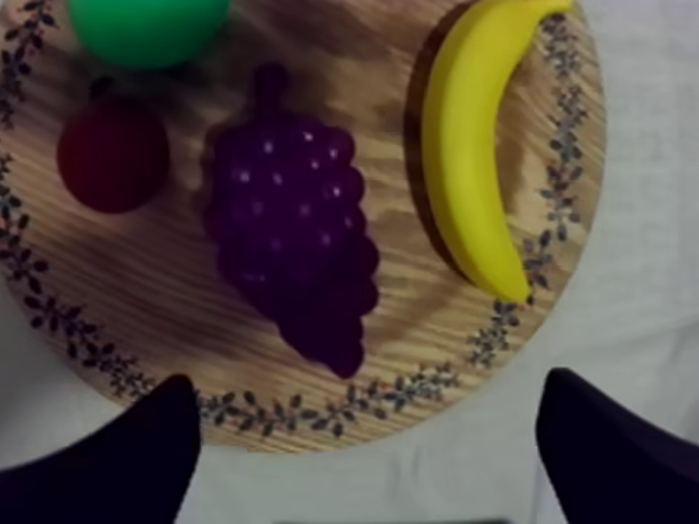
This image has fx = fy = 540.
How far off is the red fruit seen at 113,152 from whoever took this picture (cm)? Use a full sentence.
The picture puts the red fruit seen at 113,152 at a depth of 19.5 centimetres.

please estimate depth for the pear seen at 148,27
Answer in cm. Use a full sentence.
As far as I can tell, the pear seen at 148,27 is 17.8 centimetres from the camera.

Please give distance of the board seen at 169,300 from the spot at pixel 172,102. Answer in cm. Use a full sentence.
A straight line from the board seen at 169,300 to the spot at pixel 172,102 would be 9.6 centimetres long.

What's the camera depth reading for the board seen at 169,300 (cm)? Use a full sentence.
The z-distance from the camera to the board seen at 169,300 is 25.7 centimetres.

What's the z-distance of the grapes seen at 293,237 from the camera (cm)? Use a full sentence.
In this image, the depth of the grapes seen at 293,237 is roughly 20.8 centimetres.

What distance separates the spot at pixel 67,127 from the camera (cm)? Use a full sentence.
The range from the camera to the spot at pixel 67,127 is 19.7 centimetres.

